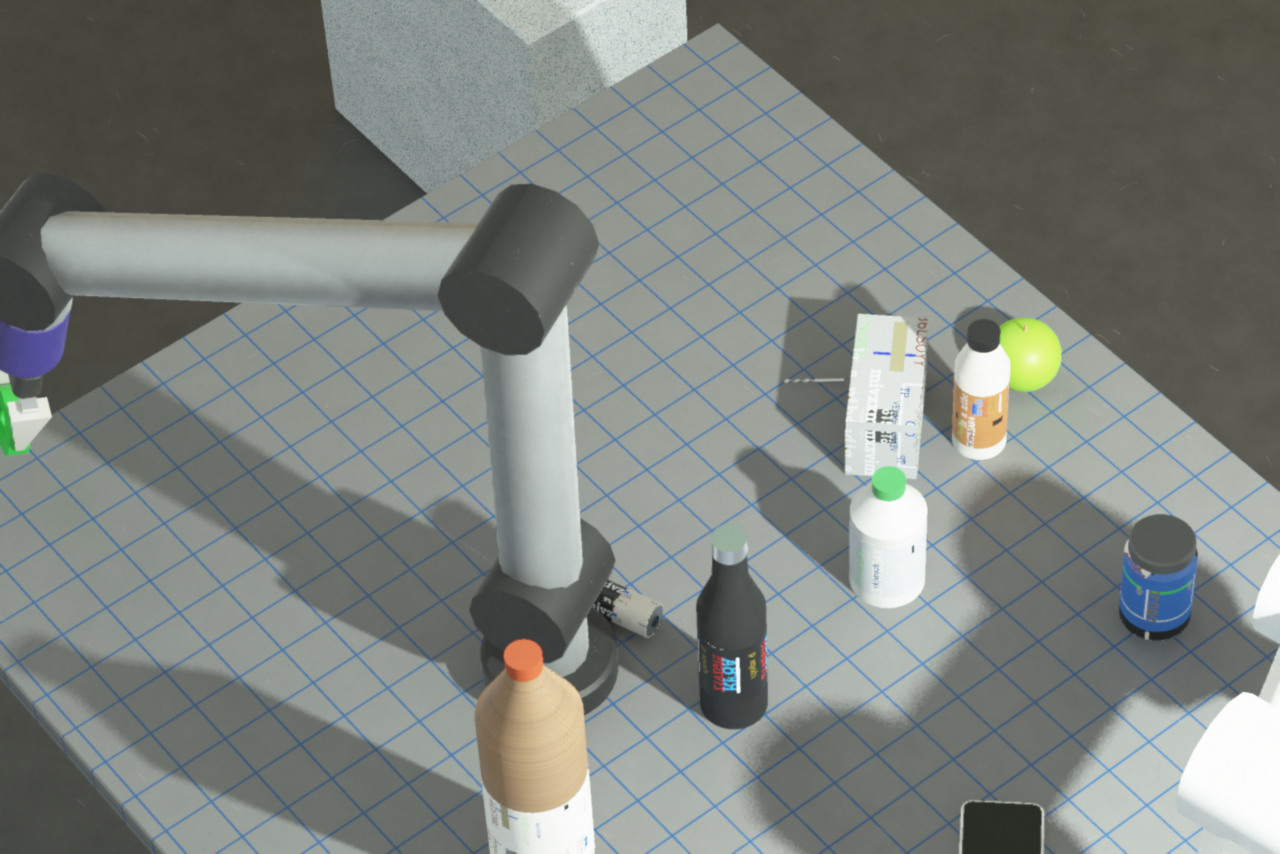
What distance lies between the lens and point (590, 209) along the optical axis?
3.78m

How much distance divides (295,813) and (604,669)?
0.30 metres

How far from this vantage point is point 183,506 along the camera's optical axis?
11.664 ft

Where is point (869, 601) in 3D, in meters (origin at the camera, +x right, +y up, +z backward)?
(0.205, -0.156, -3.450)

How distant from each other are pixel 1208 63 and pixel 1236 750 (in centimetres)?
232.5

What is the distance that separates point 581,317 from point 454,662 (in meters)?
0.42

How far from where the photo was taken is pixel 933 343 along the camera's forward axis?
3.65 metres

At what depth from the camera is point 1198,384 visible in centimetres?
468.7

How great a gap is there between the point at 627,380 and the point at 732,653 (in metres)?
0.43

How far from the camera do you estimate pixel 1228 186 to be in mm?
4898

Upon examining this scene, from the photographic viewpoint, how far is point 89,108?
506.3cm

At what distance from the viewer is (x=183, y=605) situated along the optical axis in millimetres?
3481

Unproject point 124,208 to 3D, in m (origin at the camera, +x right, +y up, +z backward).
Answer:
(-0.661, 0.280, -4.944)

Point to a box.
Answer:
(886,394)

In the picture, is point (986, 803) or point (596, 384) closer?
point (986, 803)

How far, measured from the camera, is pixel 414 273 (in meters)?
3.02

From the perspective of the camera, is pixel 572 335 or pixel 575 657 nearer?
pixel 575 657

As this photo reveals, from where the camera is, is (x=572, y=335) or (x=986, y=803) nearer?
(x=986, y=803)
